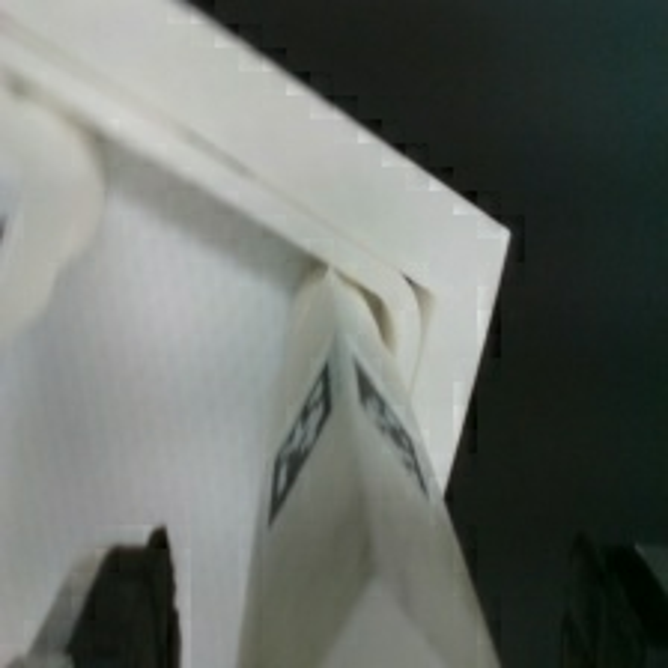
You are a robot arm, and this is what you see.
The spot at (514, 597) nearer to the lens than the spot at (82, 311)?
no
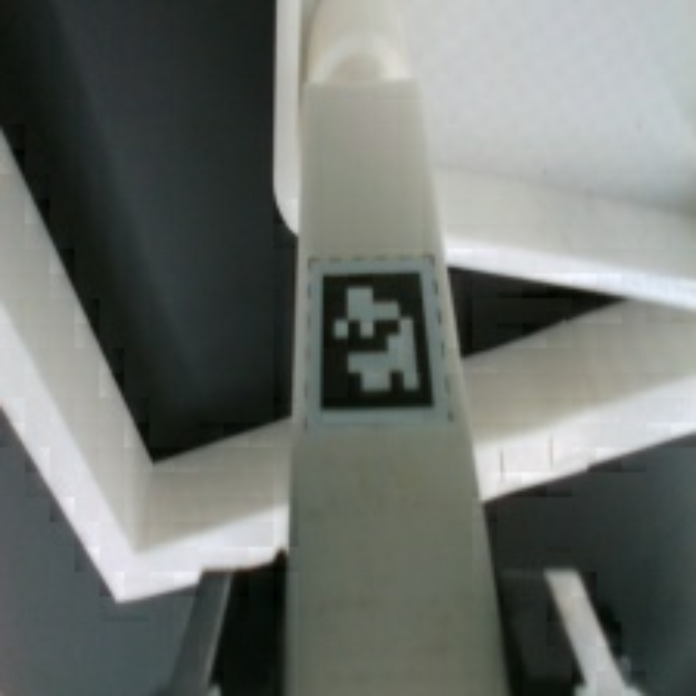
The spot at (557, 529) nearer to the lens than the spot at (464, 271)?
no
